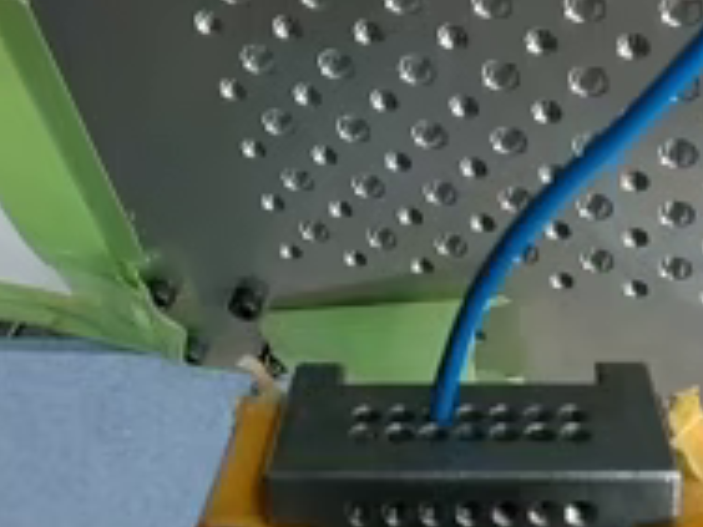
Report the depth value at point column 286, row 222. (in millimeters) Just the number.

326

What's the straight distance from point column 136, row 65 over to point column 99, row 480? (in millimeters) Just the number.

221

What's the z-distance of point column 233, row 379 from the camera? (in millimeters) Just the number.

402

